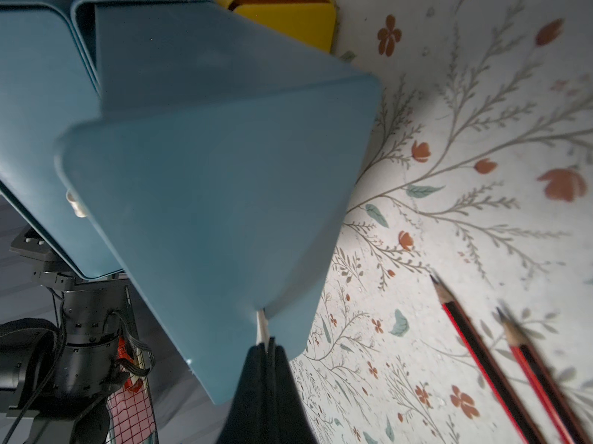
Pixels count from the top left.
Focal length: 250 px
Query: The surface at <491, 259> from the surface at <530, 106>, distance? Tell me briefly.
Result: Just about 6.1 centimetres.
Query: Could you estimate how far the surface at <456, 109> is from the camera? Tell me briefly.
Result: 12.1 centimetres, roughly.
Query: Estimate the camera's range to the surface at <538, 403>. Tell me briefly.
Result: Estimated at 12.5 centimetres.
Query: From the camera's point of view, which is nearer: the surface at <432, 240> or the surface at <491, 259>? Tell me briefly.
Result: The surface at <491, 259>, by the look of it.
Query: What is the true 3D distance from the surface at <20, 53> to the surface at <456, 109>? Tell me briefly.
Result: Roughly 20.3 centimetres in a straight line.
